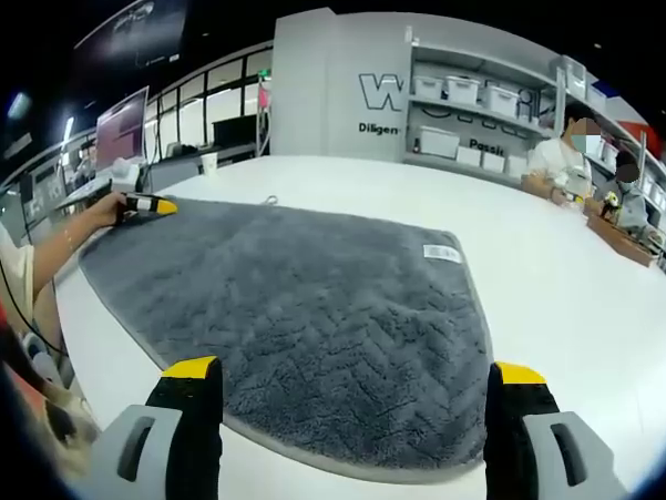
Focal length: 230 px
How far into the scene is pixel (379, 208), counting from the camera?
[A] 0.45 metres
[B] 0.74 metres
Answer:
A
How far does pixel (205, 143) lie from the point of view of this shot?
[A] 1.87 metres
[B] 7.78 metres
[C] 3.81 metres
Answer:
C
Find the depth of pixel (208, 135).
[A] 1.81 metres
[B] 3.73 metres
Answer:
B
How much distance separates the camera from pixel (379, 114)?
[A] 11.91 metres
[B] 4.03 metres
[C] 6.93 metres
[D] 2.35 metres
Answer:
D
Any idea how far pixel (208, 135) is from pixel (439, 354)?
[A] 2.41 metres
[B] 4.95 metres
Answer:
B
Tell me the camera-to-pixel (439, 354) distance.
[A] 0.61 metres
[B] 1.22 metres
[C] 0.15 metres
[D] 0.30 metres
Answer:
C
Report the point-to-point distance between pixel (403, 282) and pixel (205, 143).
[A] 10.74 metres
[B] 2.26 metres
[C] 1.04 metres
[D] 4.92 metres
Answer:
D
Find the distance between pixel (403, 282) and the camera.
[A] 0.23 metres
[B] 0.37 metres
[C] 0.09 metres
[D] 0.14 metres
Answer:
A
